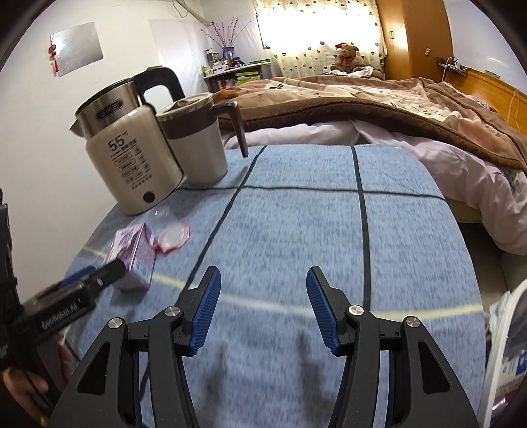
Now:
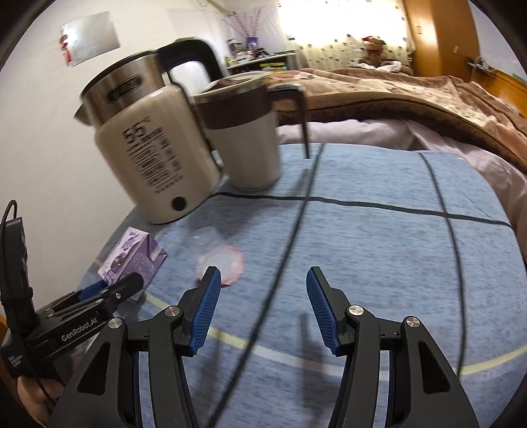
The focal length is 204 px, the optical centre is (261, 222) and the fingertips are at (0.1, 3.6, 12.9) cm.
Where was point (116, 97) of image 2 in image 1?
[103, 116]
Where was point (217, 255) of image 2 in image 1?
[171, 231]
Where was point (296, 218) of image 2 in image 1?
[230, 201]
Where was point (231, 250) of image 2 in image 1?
[181, 226]
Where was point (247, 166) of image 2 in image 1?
[196, 166]
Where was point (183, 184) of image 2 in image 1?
[152, 181]
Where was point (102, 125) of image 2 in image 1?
[93, 137]
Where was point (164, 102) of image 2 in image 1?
[138, 119]
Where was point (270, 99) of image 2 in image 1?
[214, 115]
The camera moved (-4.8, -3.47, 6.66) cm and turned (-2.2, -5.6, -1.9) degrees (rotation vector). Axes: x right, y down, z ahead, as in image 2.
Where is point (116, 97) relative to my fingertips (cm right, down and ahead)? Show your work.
Same point in image 1: (103, 116)
Lens distortion: too large to triangulate
Depth ≈ 14.3 cm
Right of the camera ≈ -15.4 cm
Down from the camera ≈ -13.3 cm
Offset = (right, down, depth) - fingertips = (-15.4, -13.3, 14.3) - (0.1, 3.6, 12.9) = (-15.5, -16.9, 1.4) cm
Between the fingers? no
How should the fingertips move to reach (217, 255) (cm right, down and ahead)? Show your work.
Same point in image 1: (171, 231)
Lens distortion: small
Corrected for the turn = (171, 231) rotated by (2.2, 5.6, 1.9) degrees = (194, 220)
Disparity in y = 220 - 255 = -35 px
Pixels from centre = 220 - 222 = -2 px
Depth = (focal length × move down - pixels from centre × move ahead) / disparity = (204 × (-3.47) - (-2) × 6.66) / (-35) = (-707.88 - (-13.32)) / (-35) = -694.56 / (-35) = 19.8 cm
Right of the camera ≈ -4.5 cm
Down from the camera ≈ 3.3 cm
Offset = (right, down, depth) - fingertips = (-4.5, 3.3, 19.8) - (0.1, 3.6, 12.9) = (-4.6, -0.3, 6.9) cm
Between the fingers? no
